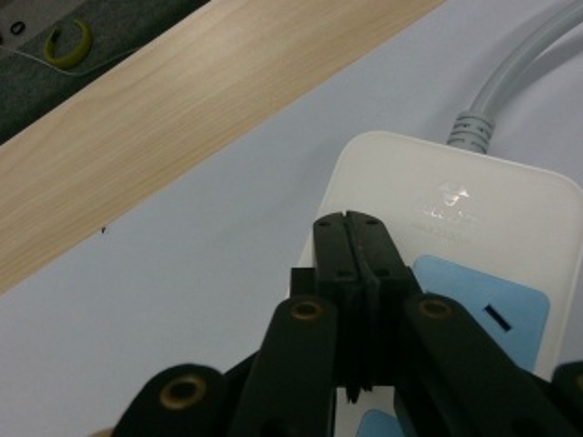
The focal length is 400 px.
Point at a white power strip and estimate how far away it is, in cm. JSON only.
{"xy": [509, 213], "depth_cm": 10.7}
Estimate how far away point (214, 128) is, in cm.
19.8
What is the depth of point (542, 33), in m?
0.130
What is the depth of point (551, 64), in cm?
14.7
